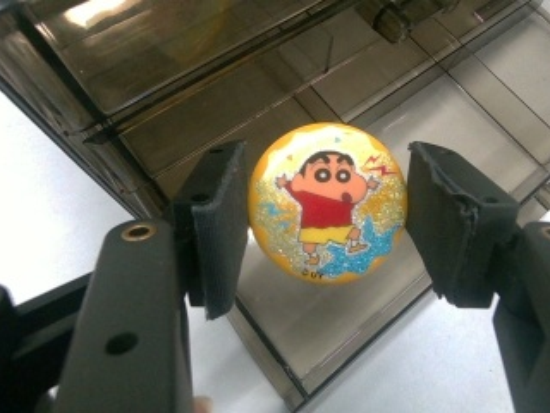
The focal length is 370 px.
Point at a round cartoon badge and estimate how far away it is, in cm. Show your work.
Position in the image: (325, 186)
Edge pixels: (328, 124), (328, 283)
Size in the image = 283 − 124 = 159 px
Real size ≈ 4.5 cm
Depth = focal length × real size / size in the image = 370 × 4.5 / 159 = 10.5 cm
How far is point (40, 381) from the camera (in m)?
0.065
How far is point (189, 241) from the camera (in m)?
0.082
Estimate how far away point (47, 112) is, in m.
0.072
